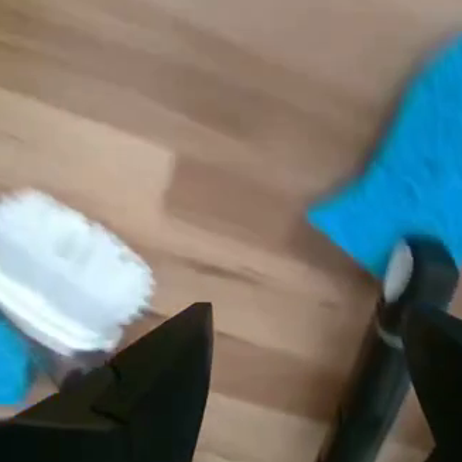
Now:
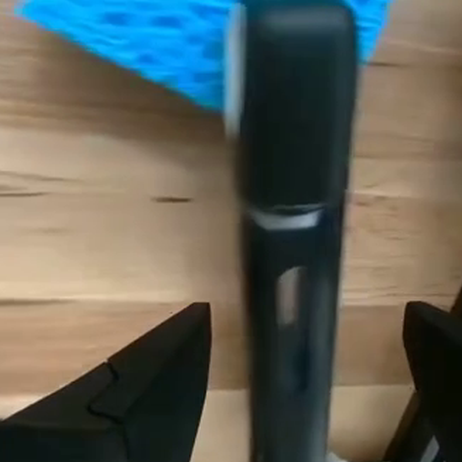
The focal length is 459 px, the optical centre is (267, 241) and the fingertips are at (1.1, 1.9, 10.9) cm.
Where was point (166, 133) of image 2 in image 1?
[339, 273]
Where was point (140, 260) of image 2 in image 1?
[298, 332]
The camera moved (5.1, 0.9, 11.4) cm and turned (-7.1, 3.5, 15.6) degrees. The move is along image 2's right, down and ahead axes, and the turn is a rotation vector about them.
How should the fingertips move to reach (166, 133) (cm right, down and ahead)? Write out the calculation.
Same point in image 1: (339, 273)
Lens distortion: small
With the camera's turn undone = (339, 273) rotated by (7.1, -3.5, -15.6) degrees = (309, 200)
Parallax in x = 309 - 166 = 143 px
Pixels from centre = 309 - 267 = 42 px
Depth = (focal length · move right - pixels from centre · move ahead) / parallax = (459 · 5.1 - 42 · 11.4) / 143 = (2340.9 - 478.8) / 143 = 1862.1 / 143 = 13.0 cm
Right of the camera = (x - centre x) · depth / focal length = (166 - 267) · 13.0 / 459 = -2.9 cm
Down from the camera = (y - centre y) · depth / focal length = (133 - 241) · 13.0 / 459 = -3.1 cm
From the fingertips = (right, down, depth) - fingertips = (-2.9, -3.1, 13.0) - (1.1, 1.9, 10.9) = (-4.0, -5.0, 2.1) cm
Between the fingers? no
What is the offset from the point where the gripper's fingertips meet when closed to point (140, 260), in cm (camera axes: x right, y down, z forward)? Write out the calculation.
Same point in image 1: (298, 332)
Lens distortion: small
With the camera's turn undone = (298, 332) rotated by (7.1, -3.5, -15.6) degrees = (285, 267)
Parallax in x = 285 - 140 = 145 px
Pixels from centre = 285 - 267 = 18 px
Depth = (focal length · move right - pixels from centre · move ahead) / parallax = (459 · 5.1 - 18 · 11.4) / 145 = (2340.9 - 205.2) / 145 = 2135.7 / 145 = 14.7 cm
Right of the camera = (x - centre x) · depth / focal length = (140 - 267) · 14.7 / 459 = -4.1 cm
Down from the camera = (y - centre y) · depth / focal length = (260 - 241) · 14.7 / 459 = 0.6 cm
From the fingertips = (right, down, depth) - fingertips = (-4.1, 0.6, 14.7) - (1.1, 1.9, 10.9) = (-5.2, -1.3, 3.8) cm
Between the fingers? no
